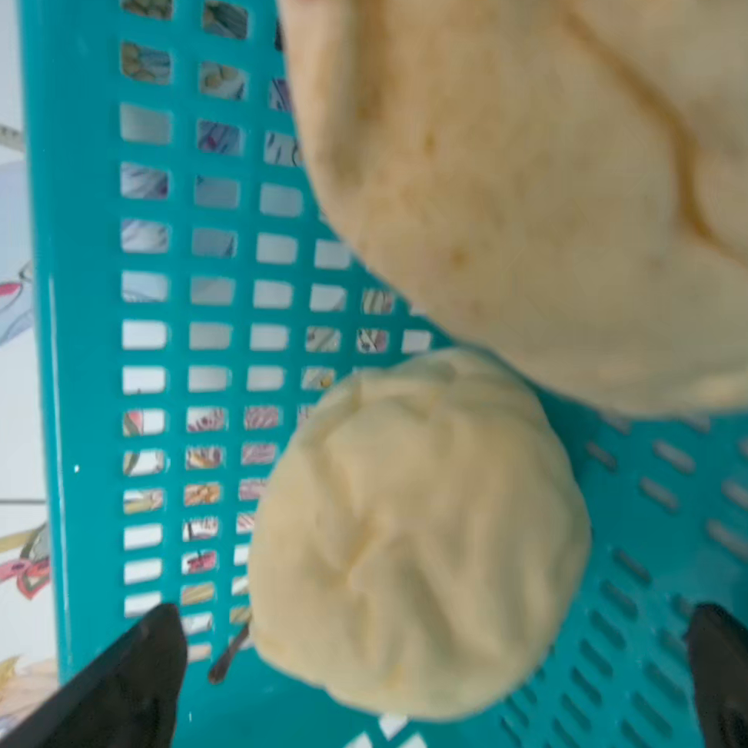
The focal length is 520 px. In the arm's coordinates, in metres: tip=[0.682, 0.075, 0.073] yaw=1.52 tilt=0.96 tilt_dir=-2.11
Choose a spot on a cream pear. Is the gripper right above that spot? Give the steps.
Cream pear: at (414, 533)
Where the gripper would land: (437, 639)
Error right in the image: about 0.004 m
Error up in the image: about 0.022 m
Image right, in the arm's axes = (cos(yaw), sin(yaw)) = (cos(1.52), sin(1.52)) = (0.051, 0.999)
Image up, in the arm's axes = (-sin(yaw), cos(yaw)) = (-0.999, 0.051)
Move = error right * image right + error up * image up = 0.004 * (0.051, 0.999) + 0.022 * (-0.999, 0.051) = (-0.022, 0.005) m
New position = tip + move = (0.682, 0.075) + (-0.022, 0.005) = (0.660, 0.080) m
Length of the move = sqrt((-0.022)^2 + 0.005^2) = 0.023 m
Lined up (within 0.02 m)? 0.023 >= 0.02, so no
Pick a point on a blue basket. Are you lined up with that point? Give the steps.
Blue basket: at (80, 223)
Where the gripper would land: (437, 639)
Error right in the image: about -0.057 m
Error up in the image: about 0.072 m
Image right, in the arm's axes = (cos(yaw), sin(yaw)) = (cos(1.52), sin(1.52)) = (0.051, 0.999)
Image up, in the arm's axes = (-sin(yaw), cos(yaw)) = (-0.999, 0.051)
Move = error right * image right + error up * image up = -0.057 * (0.051, 0.999) + 0.072 * (-0.999, 0.051) = (-0.075, -0.053) m
New position = tip + move = (0.682, 0.075) + (-0.075, -0.053) = (0.607, 0.022) m
Length of the move = sqrt((-0.075)^2 + (-0.053)^2) = 0.092 m
Lined up (within 0.02 m)? 0.092 >= 0.02, so no
